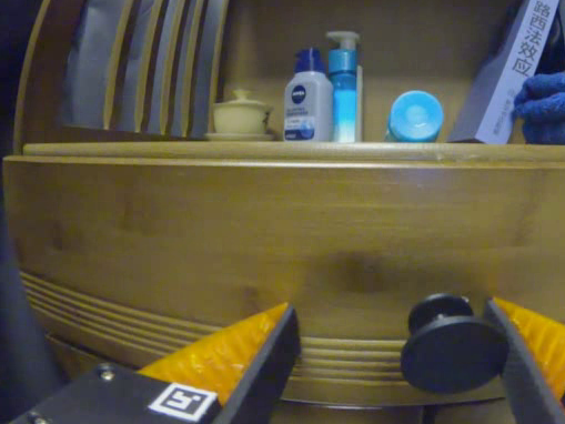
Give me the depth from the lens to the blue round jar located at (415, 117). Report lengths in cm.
approximately 19.4 cm
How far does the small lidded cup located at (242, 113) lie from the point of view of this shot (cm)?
approximately 42.4 cm
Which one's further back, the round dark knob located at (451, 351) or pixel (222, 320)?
pixel (222, 320)
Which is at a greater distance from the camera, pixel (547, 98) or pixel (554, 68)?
pixel (554, 68)
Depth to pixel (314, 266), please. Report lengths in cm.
approximately 15.3 cm
